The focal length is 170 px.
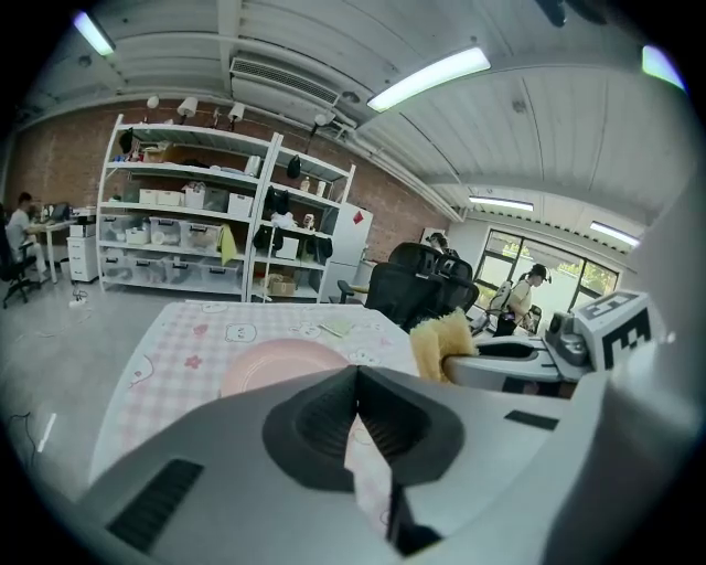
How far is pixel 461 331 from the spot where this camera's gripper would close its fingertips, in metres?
0.104

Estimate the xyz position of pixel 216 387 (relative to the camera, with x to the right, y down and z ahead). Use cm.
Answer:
(-23.6, 18.1, 21.0)

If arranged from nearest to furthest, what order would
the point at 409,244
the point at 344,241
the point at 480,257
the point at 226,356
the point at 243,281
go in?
the point at 226,356
the point at 409,244
the point at 243,281
the point at 344,241
the point at 480,257

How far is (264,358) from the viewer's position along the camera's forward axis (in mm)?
298

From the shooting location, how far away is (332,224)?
216.2 cm

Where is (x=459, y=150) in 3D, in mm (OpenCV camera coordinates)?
(1570, -1970, 1811)

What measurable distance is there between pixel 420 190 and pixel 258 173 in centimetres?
296.8

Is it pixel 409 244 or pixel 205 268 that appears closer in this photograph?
pixel 409 244

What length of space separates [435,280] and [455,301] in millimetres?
334

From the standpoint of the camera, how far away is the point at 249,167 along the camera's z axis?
4.479 ft

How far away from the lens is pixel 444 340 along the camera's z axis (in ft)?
0.484

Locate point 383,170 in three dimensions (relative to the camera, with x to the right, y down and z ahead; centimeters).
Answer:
(55.9, -210.2, 270.9)

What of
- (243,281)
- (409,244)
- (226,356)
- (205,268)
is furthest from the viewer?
(243,281)

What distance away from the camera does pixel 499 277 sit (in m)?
3.395

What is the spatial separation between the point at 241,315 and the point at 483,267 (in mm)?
5067

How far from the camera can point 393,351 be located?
0.482 meters

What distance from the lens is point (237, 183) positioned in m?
1.529

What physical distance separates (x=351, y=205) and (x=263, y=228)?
45.16 inches

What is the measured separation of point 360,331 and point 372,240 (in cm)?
284.6

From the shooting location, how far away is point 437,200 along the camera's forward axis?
3203mm

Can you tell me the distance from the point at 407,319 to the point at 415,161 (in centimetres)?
304.3

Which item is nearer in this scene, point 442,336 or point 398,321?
point 442,336

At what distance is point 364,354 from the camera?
43.4cm

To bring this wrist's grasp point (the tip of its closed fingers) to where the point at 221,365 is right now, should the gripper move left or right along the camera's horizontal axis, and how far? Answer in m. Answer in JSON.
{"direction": "left", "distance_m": 0.266}

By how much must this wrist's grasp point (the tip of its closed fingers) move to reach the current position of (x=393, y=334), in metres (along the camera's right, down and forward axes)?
(0.139, 0.135, 0.474)

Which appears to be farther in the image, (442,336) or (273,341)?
(273,341)

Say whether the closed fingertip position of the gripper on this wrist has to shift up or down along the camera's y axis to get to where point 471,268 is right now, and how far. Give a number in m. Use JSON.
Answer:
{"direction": "up", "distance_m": 0.158}
